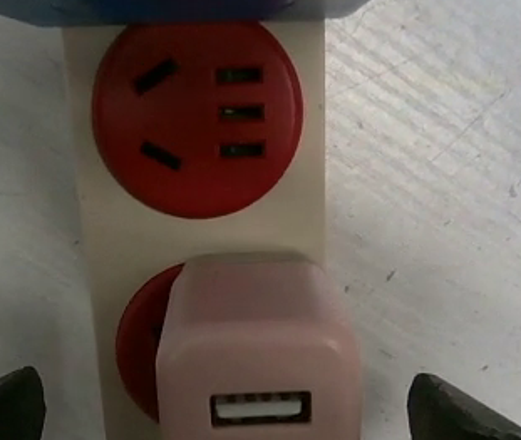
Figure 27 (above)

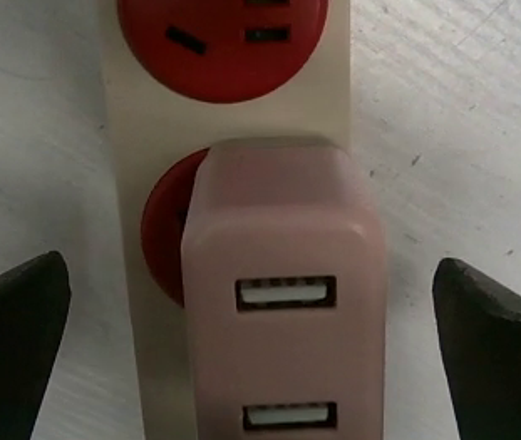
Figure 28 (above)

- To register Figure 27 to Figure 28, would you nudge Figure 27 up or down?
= up
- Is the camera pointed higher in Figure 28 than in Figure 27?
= no
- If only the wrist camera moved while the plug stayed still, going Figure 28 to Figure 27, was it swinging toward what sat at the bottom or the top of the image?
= the top
